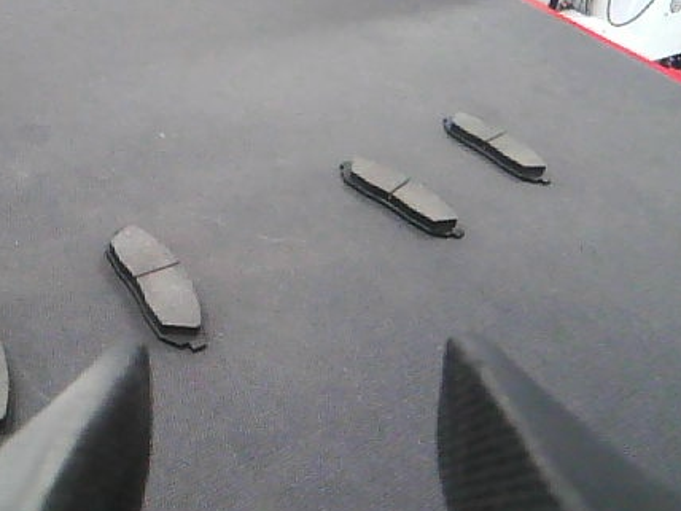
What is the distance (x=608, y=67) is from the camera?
917 millimetres

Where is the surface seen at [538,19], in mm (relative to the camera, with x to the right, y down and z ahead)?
(253, -302, 1003)

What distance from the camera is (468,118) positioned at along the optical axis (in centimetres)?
73.2

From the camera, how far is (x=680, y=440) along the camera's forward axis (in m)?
0.500

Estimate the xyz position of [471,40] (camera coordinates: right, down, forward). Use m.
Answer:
(0.153, -0.252, 0.914)

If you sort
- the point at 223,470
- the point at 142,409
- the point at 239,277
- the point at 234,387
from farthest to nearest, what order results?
the point at 239,277
the point at 234,387
the point at 223,470
the point at 142,409

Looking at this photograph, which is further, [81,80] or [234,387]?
[81,80]

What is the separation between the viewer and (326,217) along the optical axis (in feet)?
1.956

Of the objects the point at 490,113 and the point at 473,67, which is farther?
the point at 473,67

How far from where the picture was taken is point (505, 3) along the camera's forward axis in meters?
1.026

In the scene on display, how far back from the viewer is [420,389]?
1.592ft

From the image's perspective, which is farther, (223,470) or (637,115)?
(637,115)

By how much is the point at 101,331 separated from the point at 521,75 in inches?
22.54

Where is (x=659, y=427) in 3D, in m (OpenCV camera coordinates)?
(0.194, 0.104, 0.503)

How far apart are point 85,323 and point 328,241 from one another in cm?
18.6

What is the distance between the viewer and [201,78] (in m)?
0.725

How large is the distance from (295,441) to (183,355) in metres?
0.085

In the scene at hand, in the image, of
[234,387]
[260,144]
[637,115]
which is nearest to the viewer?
[234,387]

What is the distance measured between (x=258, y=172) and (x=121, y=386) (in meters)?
0.524

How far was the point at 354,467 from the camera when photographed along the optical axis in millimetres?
434

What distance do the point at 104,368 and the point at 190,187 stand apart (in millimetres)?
492

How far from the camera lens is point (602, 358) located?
538 millimetres

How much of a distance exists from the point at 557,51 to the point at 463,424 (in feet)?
2.925
